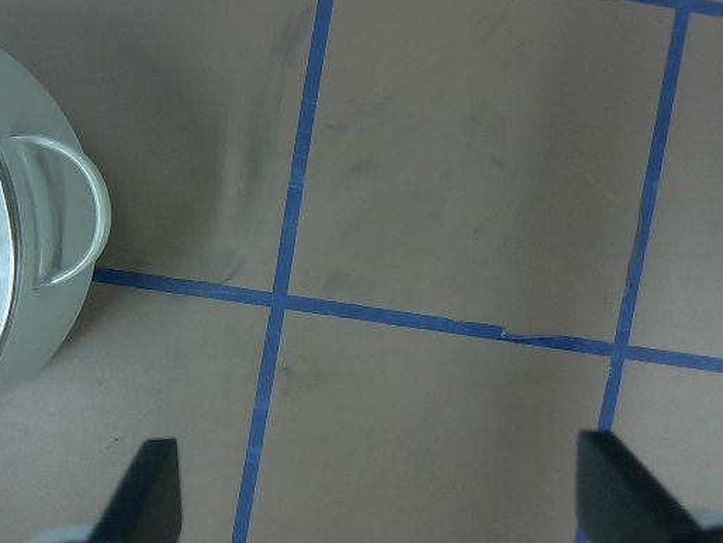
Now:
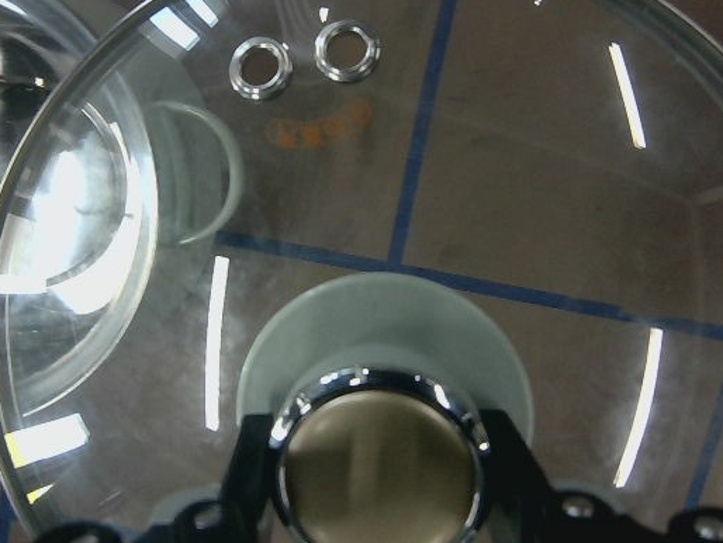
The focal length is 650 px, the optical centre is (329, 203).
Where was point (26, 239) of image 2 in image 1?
out of view
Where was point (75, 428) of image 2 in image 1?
out of view
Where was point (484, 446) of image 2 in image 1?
moved
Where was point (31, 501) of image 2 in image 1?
out of view
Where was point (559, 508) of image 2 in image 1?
on the gripper
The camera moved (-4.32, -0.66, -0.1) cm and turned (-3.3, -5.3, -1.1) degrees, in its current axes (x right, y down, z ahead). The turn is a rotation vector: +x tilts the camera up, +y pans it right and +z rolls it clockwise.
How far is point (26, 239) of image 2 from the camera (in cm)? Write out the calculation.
In image 1: out of view, so can't triangulate
Estimated depth: about 20.3 cm
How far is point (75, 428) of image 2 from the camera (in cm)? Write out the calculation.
In image 1: out of view, so can't triangulate
Estimated depth: about 21.3 cm
